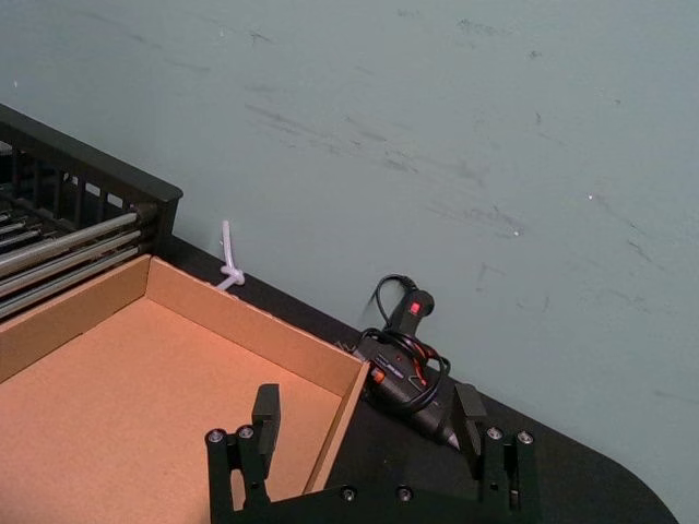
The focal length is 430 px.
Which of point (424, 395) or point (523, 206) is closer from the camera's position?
point (424, 395)

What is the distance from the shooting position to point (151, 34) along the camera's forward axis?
0.40 meters

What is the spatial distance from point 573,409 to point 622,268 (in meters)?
0.15

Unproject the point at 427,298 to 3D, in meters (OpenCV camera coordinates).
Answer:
(0.070, 0.028, 0.397)

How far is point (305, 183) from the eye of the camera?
1.346 ft

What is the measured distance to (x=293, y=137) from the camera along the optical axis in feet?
1.30

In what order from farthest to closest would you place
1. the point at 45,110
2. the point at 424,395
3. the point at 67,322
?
1. the point at 45,110
2. the point at 424,395
3. the point at 67,322

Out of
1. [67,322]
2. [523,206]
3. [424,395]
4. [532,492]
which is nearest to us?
[532,492]

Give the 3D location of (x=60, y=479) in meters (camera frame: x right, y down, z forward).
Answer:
(-0.150, 0.109, 0.220)

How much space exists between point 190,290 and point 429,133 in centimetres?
23.9

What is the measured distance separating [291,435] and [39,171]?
0.31 meters

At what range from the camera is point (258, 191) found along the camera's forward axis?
42.7 cm

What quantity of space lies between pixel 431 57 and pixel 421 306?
0.21 metres

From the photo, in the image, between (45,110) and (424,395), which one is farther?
(45,110)

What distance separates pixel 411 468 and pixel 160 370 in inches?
7.61

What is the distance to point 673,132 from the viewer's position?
318mm

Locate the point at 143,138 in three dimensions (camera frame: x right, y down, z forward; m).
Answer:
(-0.217, -0.136, 0.445)

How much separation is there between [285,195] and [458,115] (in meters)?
0.18

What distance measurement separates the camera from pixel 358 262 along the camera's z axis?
1.391ft

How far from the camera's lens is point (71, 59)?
17.31 inches

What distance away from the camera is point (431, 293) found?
41.5 cm

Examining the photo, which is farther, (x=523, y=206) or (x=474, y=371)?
(x=474, y=371)

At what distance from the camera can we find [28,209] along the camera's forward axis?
15.01 inches
